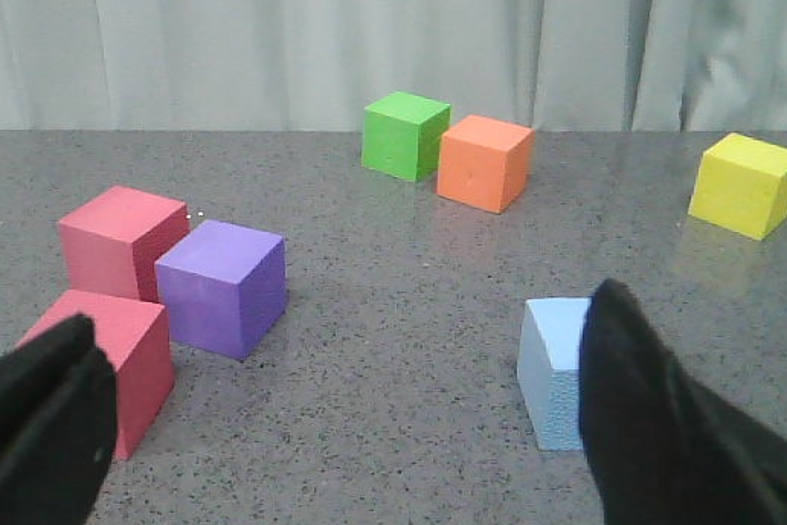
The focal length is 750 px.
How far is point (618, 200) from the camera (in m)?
0.674
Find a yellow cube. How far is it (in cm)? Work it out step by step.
Pixel: (746, 188)
Opposite edges: (730, 229), (760, 141)
Size in the image = √((760 - 730)² + (229 - 141)²) = 93 px
Actual size ≈ 7.9 cm
Depth = focal length × actual size / size in the image = 750 × 7.9 / 93 = 63.7 cm
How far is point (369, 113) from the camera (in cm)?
69.5
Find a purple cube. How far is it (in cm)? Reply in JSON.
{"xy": [223, 276], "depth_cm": 45.4}
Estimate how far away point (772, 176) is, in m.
0.592
